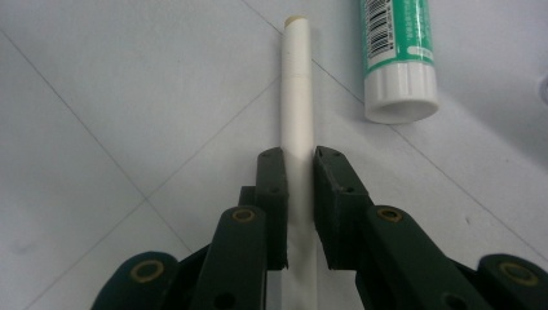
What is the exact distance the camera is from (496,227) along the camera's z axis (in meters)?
0.105

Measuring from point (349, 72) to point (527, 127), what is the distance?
0.245 feet

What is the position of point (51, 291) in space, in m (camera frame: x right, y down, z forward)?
(-0.084, 0.052, 0.106)

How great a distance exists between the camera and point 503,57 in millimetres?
120

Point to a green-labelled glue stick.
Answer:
(396, 52)

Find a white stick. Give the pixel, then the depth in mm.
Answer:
(297, 97), 102 mm

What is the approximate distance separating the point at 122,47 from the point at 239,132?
0.070m

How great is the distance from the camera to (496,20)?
125 millimetres

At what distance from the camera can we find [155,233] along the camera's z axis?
0.109m

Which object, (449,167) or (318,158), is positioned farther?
(449,167)

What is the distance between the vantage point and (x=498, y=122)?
114 millimetres

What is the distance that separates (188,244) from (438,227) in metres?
0.096

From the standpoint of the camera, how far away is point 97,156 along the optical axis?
117 mm

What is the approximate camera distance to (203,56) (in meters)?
0.126

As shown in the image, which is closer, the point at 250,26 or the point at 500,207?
the point at 500,207

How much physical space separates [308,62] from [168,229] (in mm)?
85

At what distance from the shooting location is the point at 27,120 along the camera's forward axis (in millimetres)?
122

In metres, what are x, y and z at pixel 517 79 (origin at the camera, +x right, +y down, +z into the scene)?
(0.103, -0.032, 0.118)
